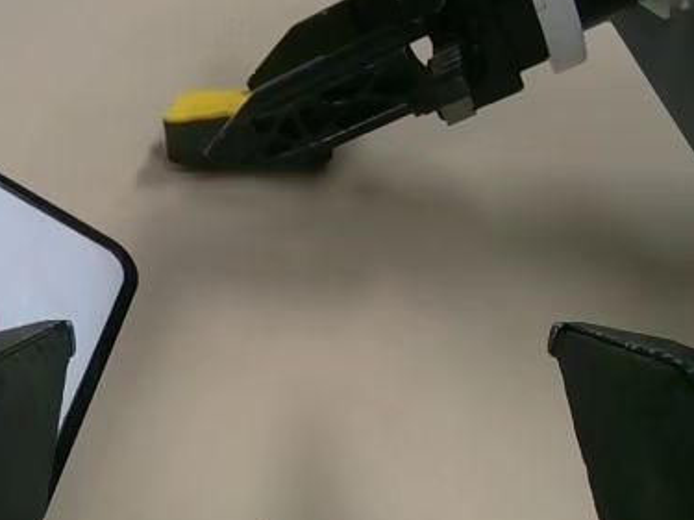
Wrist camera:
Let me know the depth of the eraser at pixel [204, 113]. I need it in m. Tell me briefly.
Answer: The depth of the eraser at pixel [204, 113] is 0.285 m.
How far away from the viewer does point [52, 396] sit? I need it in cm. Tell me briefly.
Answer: Relative to the camera, point [52, 396] sits at a depth of 9.1 cm.
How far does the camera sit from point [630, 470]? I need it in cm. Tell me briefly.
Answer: Along the camera's viewing axis, point [630, 470] is 8.6 cm out.
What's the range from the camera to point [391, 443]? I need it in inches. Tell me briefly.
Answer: Measured from the camera, point [391, 443] is 8.3 in away.
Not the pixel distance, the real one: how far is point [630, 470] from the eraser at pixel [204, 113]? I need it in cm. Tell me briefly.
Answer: The 3D distance between point [630, 470] and the eraser at pixel [204, 113] comes to 23.3 cm.
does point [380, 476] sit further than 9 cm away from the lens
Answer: Yes
